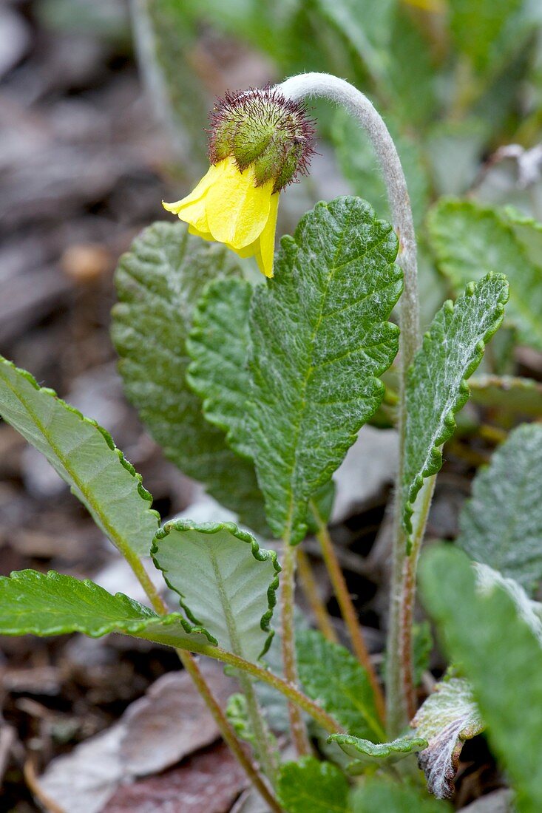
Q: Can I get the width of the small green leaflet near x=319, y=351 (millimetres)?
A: The real-world width of the small green leaflet near x=319, y=351 is close to 17 millimeters.
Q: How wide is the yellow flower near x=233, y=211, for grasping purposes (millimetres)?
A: Measured across, the yellow flower near x=233, y=211 comes to 11 millimeters.
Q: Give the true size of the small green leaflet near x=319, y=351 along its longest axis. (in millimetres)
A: End to end, the small green leaflet near x=319, y=351 spans about 42 millimeters.
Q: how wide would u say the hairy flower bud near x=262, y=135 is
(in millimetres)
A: The estimated width of the hairy flower bud near x=262, y=135 is 13 millimeters.
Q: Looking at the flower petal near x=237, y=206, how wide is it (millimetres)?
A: The real width of the flower petal near x=237, y=206 is roughly 7 millimeters.
